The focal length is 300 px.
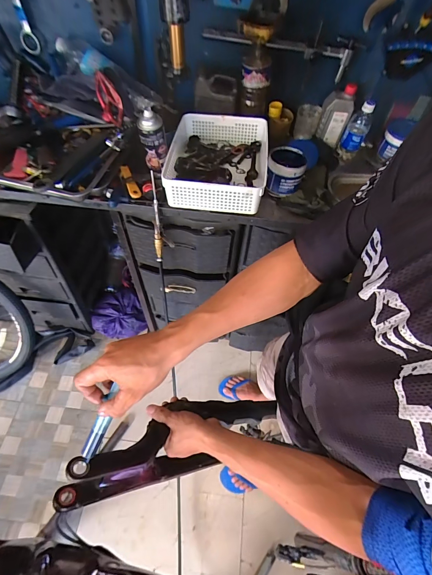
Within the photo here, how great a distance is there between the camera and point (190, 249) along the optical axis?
89.1cm

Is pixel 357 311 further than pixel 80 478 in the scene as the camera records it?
No

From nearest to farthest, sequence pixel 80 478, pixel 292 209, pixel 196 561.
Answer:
pixel 80 478 < pixel 292 209 < pixel 196 561

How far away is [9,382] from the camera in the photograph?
1340 millimetres

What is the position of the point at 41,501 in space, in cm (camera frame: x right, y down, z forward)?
(-65.7, 80.6, 112.8)

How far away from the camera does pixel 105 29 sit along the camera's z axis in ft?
2.644

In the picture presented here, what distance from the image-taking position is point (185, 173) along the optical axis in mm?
791

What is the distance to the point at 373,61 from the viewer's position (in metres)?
0.814

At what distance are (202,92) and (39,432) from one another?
141.9 centimetres

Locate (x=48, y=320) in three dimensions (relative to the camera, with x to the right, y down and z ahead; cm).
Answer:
(-81.5, 16.2, 146.3)

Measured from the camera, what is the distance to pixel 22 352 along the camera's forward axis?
128.8cm

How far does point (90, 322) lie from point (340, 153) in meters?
1.232

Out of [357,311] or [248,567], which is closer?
[357,311]

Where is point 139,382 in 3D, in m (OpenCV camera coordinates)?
(-0.096, 0.119, 0.376)

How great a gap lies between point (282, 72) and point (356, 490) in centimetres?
93.6

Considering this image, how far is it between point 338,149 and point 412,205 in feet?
2.707

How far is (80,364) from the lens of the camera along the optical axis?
142.6cm

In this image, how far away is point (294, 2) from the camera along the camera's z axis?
0.752m

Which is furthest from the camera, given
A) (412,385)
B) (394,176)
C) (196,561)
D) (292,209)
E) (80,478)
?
(196,561)

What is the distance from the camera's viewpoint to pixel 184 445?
480 mm

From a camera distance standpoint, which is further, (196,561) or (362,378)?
(196,561)

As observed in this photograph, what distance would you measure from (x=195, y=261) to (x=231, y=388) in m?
0.676

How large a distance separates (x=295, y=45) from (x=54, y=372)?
1.530m
